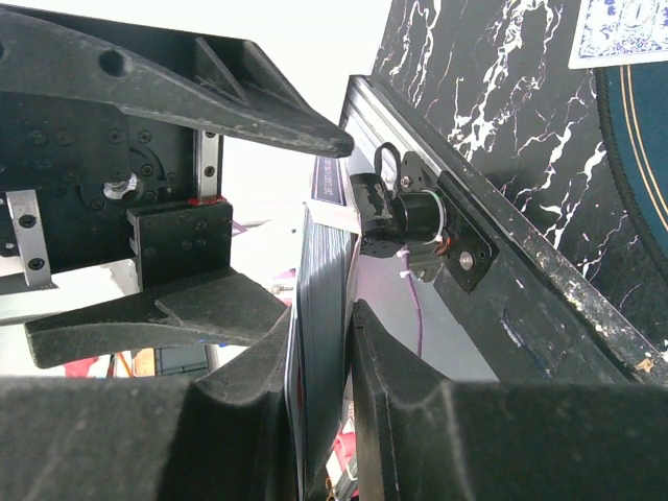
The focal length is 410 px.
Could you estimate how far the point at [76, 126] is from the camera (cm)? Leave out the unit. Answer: 15.3
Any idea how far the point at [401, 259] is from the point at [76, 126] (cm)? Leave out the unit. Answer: 48.0
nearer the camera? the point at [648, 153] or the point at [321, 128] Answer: point at [321, 128]
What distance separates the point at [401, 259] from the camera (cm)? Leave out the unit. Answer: 58.8
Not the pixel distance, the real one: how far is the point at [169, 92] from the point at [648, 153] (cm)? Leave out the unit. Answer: 30.0
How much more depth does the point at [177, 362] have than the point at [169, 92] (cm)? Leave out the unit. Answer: 221.0
